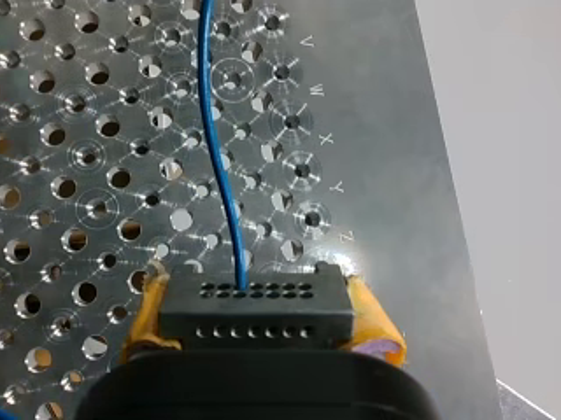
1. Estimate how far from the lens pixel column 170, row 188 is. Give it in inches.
8
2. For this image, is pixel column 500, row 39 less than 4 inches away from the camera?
no
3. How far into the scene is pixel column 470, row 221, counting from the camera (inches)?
9
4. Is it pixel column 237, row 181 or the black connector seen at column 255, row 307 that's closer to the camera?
black connector seen at column 255, row 307
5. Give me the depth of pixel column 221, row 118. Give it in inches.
8
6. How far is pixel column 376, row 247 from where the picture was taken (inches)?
8
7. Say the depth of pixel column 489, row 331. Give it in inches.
9
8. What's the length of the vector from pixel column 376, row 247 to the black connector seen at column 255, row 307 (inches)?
5
